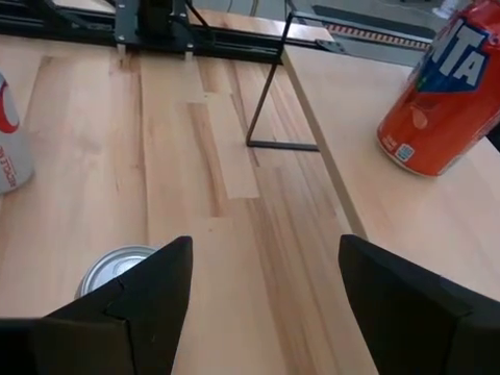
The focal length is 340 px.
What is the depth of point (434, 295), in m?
0.065
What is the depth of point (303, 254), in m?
0.375
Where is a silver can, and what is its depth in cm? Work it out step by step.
Position in the image: (126, 256)
Endpoints: (80, 284), (143, 246)
Size in pixels = √((143 − 80)² + (284 − 246)²) = 74 px
Actual size ≈ 4.0 cm
Distance from the camera = focal length × actual size / size in pixels = 340 × 4.0 / 74 = 18.4 cm
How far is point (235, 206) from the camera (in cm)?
39.4
